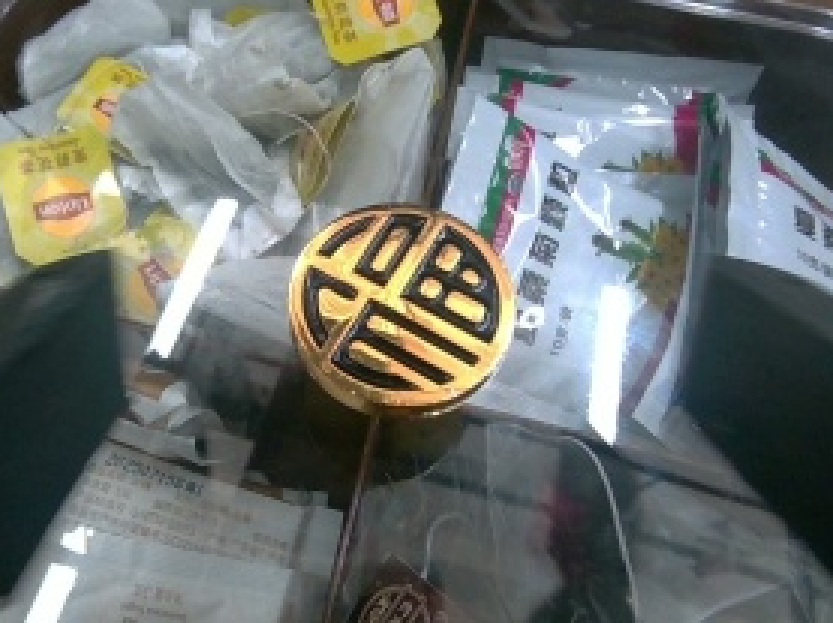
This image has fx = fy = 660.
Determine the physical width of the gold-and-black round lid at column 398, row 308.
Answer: approximately 3.2 cm
